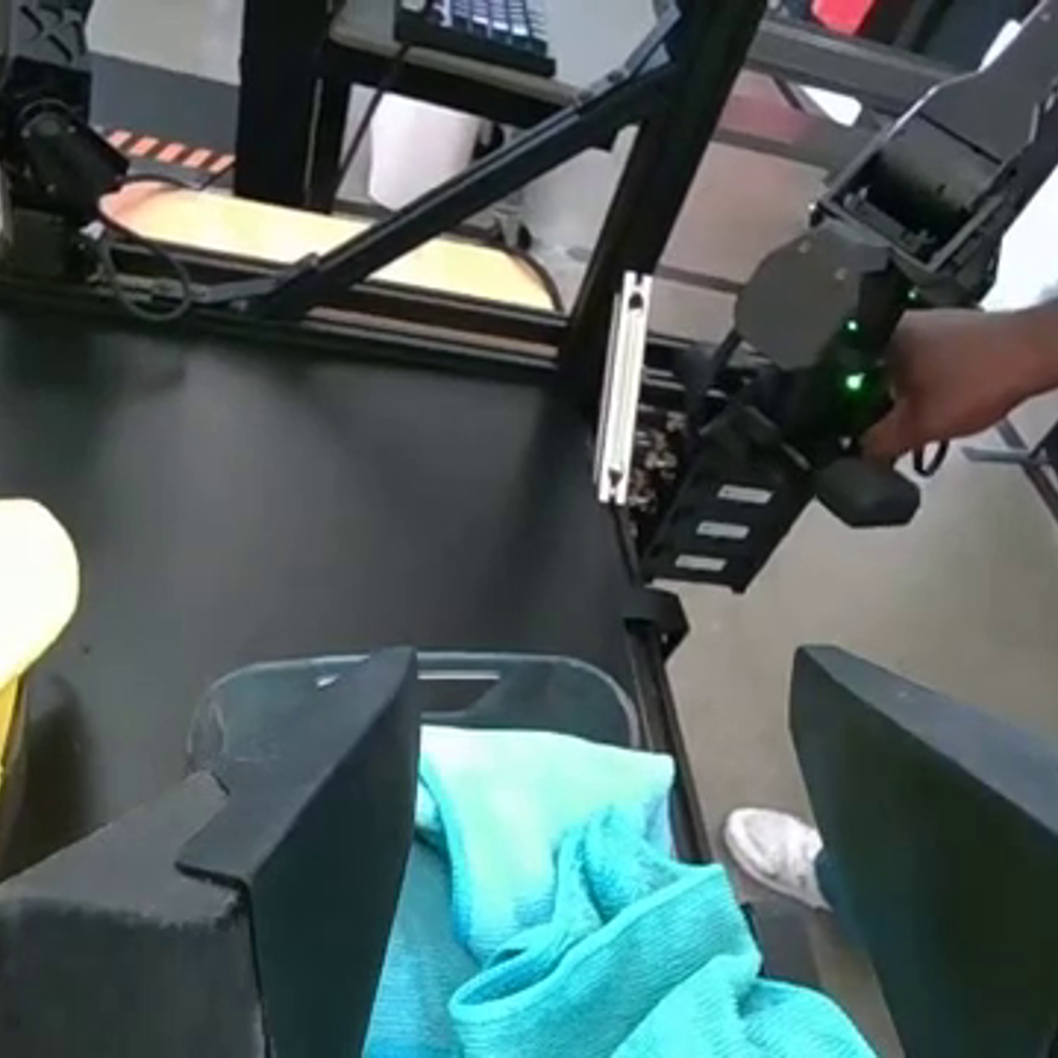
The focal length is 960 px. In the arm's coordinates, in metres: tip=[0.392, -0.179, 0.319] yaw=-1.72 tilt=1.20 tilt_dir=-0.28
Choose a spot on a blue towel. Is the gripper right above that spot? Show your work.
Blue towel: at (574, 950)
Going straight down, the gripper lands: below the image
Offset right in the image: about 0.063 m
Offset up in the image: about 0.057 m
Image right, in the arm's axes = (cos(yaw), sin(yaw)) = (cos(-1.72), sin(-1.72)) = (-0.149, -0.989)
Image up, in the arm's axes = (-sin(yaw), cos(yaw)) = (0.989, -0.149)
Move = offset right * image right + offset up * image up = 0.063 * (-0.149, -0.989) + 0.057 * (0.989, -0.149) = (0.047, -0.071) m
Goal = tip + move = (0.392, -0.179) + (0.047, -0.071) = (0.439, -0.250) m
Distance to move = sqrt(0.047^2 + (-0.071)^2) = 0.085 m
Lined up (within 0.02 m)? 0.085 >= 0.02, so no
